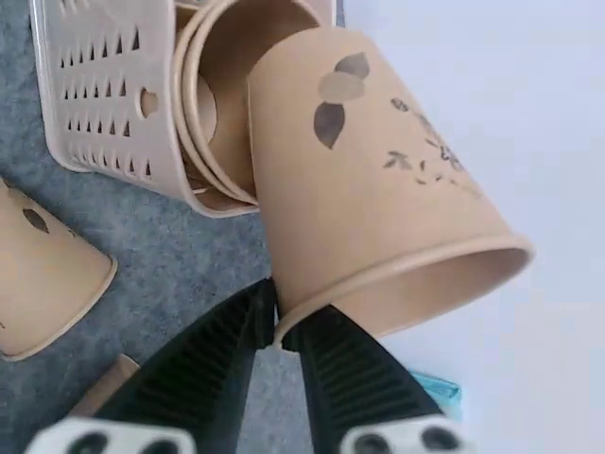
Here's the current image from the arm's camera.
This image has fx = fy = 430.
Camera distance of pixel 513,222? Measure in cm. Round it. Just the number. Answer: 38
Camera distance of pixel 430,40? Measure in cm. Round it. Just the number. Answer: 35
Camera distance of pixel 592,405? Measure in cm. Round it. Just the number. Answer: 40
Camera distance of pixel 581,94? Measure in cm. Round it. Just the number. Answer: 31
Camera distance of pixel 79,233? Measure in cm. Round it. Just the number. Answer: 29
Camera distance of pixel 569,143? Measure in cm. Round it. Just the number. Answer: 33
